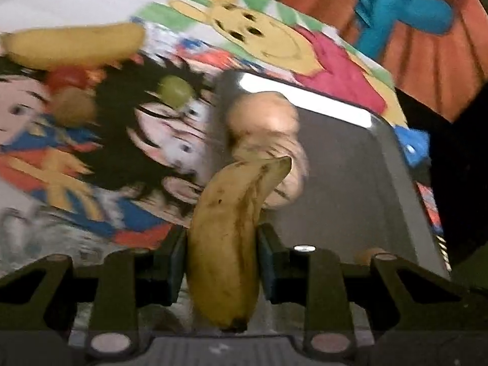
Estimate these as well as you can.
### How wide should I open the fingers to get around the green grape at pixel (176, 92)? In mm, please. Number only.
28

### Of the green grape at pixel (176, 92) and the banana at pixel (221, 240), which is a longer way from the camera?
green grape

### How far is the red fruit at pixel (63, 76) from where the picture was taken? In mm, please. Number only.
243

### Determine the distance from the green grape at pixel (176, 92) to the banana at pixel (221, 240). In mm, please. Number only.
185

